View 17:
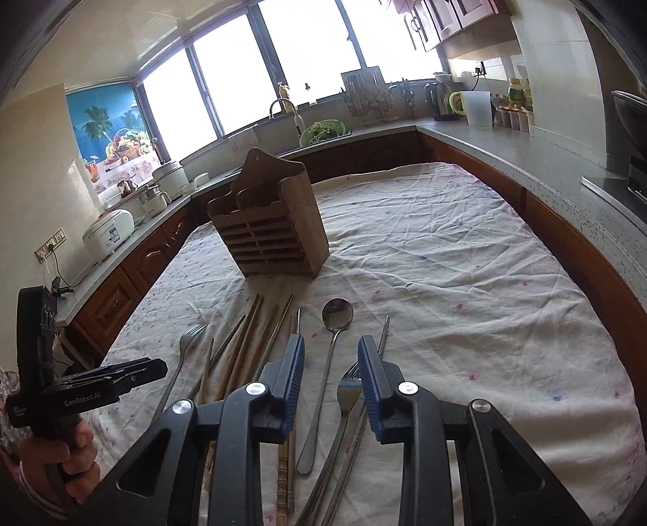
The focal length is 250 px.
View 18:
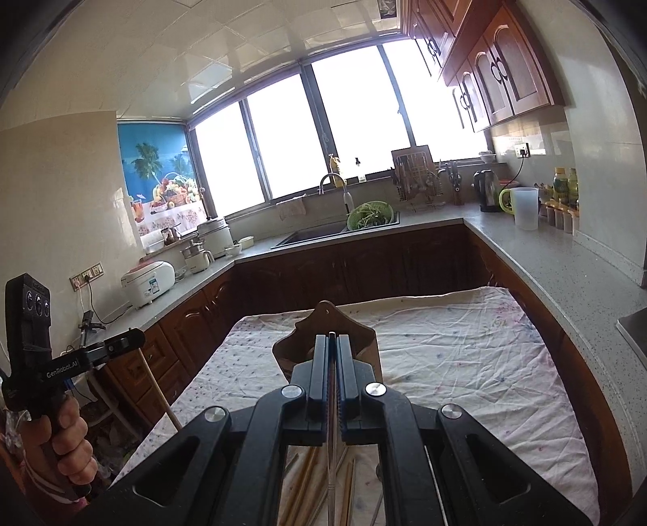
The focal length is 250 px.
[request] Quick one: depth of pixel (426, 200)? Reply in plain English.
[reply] Estimated at 4.9 feet.
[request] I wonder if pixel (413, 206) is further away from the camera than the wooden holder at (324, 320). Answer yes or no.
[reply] yes
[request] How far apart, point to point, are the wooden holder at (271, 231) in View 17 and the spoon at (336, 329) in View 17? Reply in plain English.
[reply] Roughly 0.5 feet in a straight line.
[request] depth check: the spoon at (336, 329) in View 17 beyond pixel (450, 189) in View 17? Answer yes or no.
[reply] no
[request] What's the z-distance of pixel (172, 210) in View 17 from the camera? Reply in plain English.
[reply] About 4.1 feet from the camera.
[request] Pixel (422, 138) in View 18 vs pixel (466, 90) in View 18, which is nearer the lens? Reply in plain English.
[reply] Going with pixel (466, 90) in View 18.
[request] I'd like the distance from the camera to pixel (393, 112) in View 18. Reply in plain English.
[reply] Maybe 5.2 feet.
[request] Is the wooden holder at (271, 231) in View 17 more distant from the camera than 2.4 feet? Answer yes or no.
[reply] no
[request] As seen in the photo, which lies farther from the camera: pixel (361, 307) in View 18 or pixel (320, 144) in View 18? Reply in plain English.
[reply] Pixel (320, 144) in View 18 is more distant.
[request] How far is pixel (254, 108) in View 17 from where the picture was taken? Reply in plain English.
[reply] It's 5.5 feet away.
